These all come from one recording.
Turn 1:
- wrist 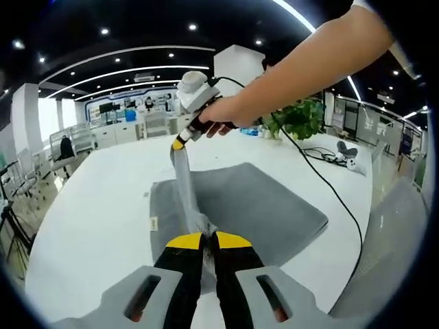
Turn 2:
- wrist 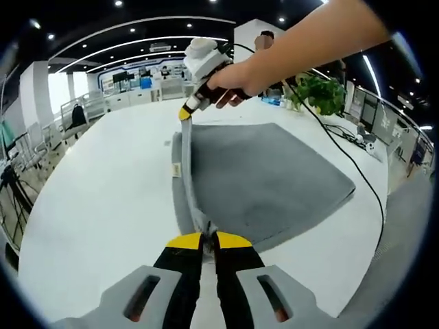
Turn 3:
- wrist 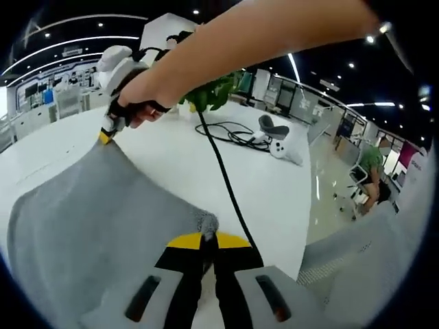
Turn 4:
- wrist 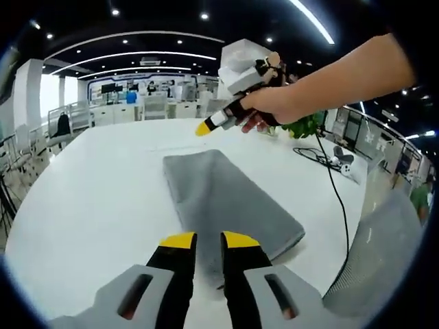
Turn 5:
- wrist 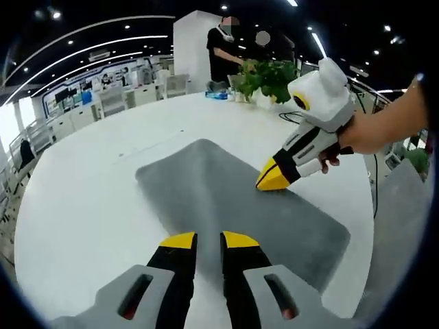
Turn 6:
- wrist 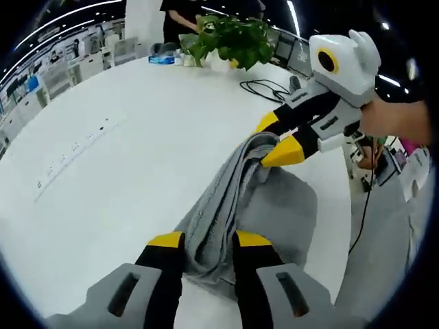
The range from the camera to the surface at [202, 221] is 4.5 inches.
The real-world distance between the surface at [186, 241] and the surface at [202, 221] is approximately 0.8 inches.
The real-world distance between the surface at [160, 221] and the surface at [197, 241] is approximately 3.3 inches.
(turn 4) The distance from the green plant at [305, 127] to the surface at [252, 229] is 27.1 inches.
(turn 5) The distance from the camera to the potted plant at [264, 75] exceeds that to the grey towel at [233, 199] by 13.5 inches.
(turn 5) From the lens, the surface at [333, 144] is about 5.1 inches away.
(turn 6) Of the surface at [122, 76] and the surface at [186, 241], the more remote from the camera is the surface at [122, 76].
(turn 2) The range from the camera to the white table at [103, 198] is 7.4 inches.
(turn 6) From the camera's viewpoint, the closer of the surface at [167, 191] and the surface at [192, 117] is the surface at [167, 191].
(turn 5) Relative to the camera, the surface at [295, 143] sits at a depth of 7.7 inches.
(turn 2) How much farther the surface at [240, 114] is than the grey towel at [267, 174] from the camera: 13.3 inches.
